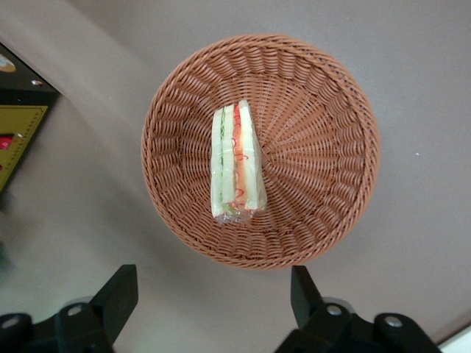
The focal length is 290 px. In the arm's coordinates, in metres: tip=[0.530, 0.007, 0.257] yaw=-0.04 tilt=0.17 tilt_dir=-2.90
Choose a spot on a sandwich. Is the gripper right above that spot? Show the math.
Sandwich: at (238, 163)
Where the gripper would land: (245, 203)
Offset right in the picture ≈ -0.012 m
Offset up in the picture ≈ 0.037 m
Picture right, in the arm's axes = (cos(yaw), sin(yaw)) = (cos(-0.04), sin(-0.04)) = (0.999, -0.040)
Picture up, in the arm's axes = (-sin(yaw), cos(yaw)) = (0.040, 0.999)
Move = offset right * picture right + offset up * picture up = -0.012 * (0.999, -0.040) + 0.037 * (0.040, 0.999) = (-0.011, 0.037) m
Target = tip + move = (0.530, 0.007) + (-0.011, 0.037) = (0.519, 0.044) m
Length of the move = sqrt((-0.011)^2 + 0.037^2) = 0.039 m
Lined up (within 0.02 m)? 0.039 >= 0.02, so no
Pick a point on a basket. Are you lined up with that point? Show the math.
Basket: at (324, 148)
Where the gripper would land: (245, 203)
Offset right in the picture ≈ 0.091 m
Offset up in the picture ≈ 0.047 m
Picture right, in the arm's axes = (cos(yaw), sin(yaw)) = (cos(-0.04), sin(-0.04)) = (0.999, -0.040)
Picture up, in the arm's axes = (-sin(yaw), cos(yaw)) = (0.040, 0.999)
Move = offset right * picture right + offset up * picture up = 0.091 * (0.999, -0.040) + 0.047 * (0.040, 0.999) = (0.093, 0.043) m
Target = tip + move = (0.530, 0.007) + (0.093, 0.043) = (0.623, 0.050) m
Length of the move = sqrt(0.093^2 + 0.043^2) = 0.102 m
Lined up (within 0.02 m)? 0.102 >= 0.02, so no
